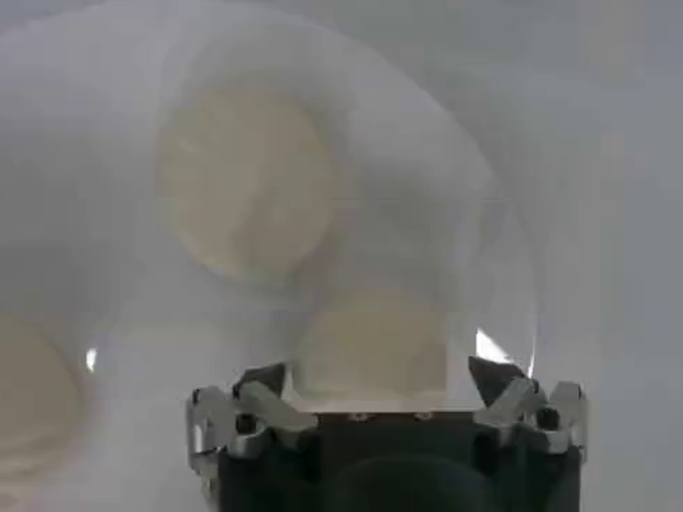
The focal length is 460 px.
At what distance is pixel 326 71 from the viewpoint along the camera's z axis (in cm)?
22.1

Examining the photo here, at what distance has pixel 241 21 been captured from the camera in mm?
210

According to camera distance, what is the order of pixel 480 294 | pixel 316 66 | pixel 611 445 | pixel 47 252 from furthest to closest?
pixel 611 445 > pixel 480 294 > pixel 316 66 > pixel 47 252

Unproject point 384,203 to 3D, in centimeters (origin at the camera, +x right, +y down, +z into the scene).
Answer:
(2.2, -2.7, 23.3)

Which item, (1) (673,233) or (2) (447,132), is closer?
(2) (447,132)

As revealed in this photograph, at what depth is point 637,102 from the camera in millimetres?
279

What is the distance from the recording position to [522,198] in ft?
0.840

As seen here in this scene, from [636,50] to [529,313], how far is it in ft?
0.592

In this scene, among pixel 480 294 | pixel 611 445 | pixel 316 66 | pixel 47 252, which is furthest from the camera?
pixel 611 445

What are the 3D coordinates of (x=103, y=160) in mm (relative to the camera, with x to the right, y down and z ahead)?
(-101, -41, 197)

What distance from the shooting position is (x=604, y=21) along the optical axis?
0.884 ft

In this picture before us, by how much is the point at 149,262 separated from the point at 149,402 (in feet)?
0.210

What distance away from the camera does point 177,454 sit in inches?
8.34

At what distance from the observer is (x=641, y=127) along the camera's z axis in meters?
0.281

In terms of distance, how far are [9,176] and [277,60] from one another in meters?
0.123

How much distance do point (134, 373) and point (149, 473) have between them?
0.048 metres

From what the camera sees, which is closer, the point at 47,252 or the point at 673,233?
the point at 47,252

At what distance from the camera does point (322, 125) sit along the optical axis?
221mm

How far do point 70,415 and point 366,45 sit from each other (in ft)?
0.720

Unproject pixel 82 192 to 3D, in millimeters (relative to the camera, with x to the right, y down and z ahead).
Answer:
(-109, -27, 196)

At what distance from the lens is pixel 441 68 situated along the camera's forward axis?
240mm

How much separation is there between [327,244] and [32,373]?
138 mm

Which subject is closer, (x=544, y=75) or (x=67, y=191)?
(x=67, y=191)
